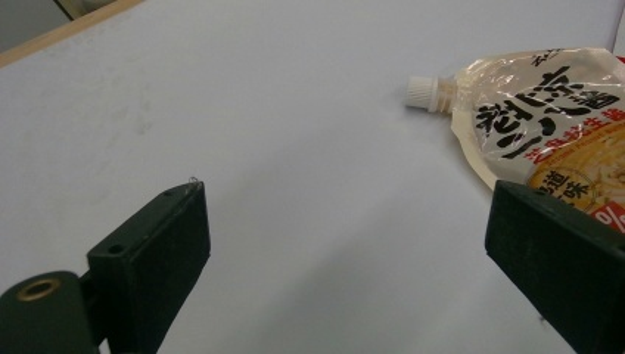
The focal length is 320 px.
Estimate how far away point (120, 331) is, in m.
0.062
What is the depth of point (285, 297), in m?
0.146
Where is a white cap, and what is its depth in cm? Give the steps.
Location: (422, 98)
Opposite edges: (420, 107), (424, 78)
Size in pixels = √((424 - 420)² + (107 - 78)²) = 29 px
Actual size ≈ 1.7 cm
Depth = focal length · actual size / size in pixels = 320 · 1.7 / 29 = 18.8 cm
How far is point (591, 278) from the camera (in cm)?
6.2
